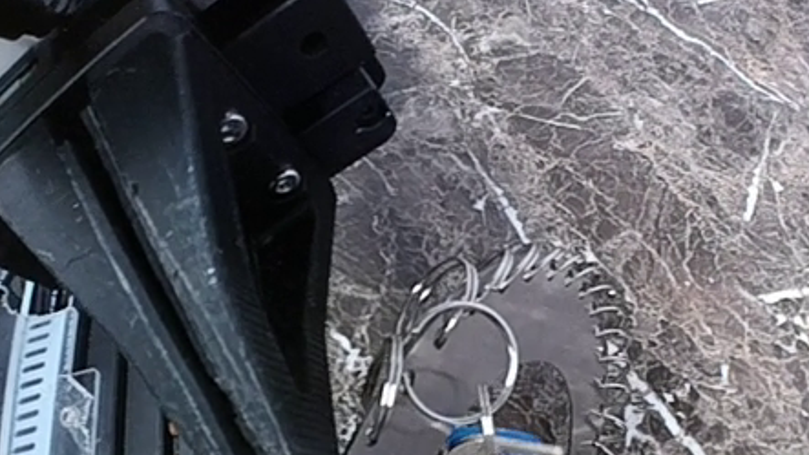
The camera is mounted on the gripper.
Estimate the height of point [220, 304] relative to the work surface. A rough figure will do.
0.19 meters

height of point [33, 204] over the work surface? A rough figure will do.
0.20 meters

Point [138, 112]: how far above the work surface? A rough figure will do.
0.21 meters

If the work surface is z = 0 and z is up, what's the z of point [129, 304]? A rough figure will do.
0.19 meters

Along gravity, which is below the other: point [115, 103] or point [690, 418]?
Point [690, 418]

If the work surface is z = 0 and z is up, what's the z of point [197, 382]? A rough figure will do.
0.18 meters

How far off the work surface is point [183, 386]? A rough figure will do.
0.18 meters

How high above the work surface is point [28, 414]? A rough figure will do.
0.00 meters

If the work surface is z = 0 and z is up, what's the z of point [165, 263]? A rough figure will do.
0.19 meters

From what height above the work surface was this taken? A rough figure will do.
0.26 meters

